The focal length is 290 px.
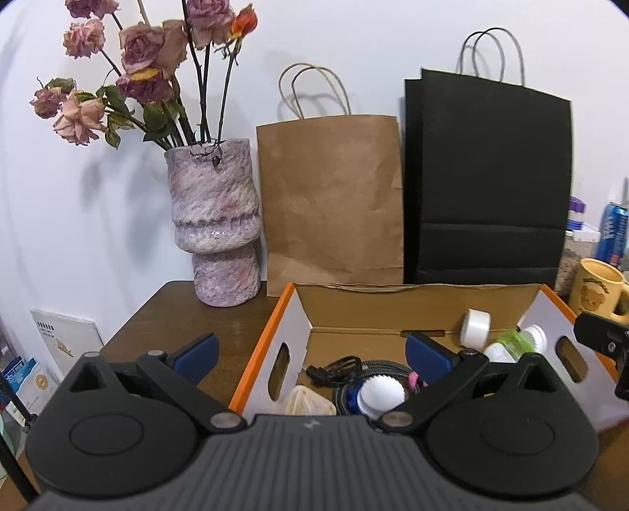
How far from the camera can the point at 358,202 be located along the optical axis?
1.289 feet

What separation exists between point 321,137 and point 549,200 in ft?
1.127

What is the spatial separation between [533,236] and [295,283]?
346mm

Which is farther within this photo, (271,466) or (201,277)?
(201,277)

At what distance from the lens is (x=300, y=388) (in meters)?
0.218

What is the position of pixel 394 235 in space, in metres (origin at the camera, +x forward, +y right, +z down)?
(0.402, 0.114, -0.038)

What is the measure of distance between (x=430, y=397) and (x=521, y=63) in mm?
573

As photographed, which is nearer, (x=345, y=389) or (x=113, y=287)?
(x=345, y=389)

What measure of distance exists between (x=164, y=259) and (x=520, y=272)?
0.637 m

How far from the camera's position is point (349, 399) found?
0.242 metres

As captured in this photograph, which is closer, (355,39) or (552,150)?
(552,150)

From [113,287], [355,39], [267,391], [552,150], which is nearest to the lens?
[267,391]

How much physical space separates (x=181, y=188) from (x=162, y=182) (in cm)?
17.7

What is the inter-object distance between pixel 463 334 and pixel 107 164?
0.684m

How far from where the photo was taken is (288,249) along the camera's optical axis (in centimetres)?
44.5

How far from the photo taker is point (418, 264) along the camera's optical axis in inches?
14.66

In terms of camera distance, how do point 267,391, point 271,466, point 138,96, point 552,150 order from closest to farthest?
point 271,466
point 267,391
point 138,96
point 552,150

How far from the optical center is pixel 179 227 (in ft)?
1.251

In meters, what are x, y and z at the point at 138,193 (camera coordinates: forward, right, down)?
(0.492, -0.344, -0.136)

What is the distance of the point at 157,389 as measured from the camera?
71 mm

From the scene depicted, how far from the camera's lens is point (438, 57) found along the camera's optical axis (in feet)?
1.154

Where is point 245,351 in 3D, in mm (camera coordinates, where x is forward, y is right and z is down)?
(337, -82, 107)

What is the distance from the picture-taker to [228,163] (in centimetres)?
35.3
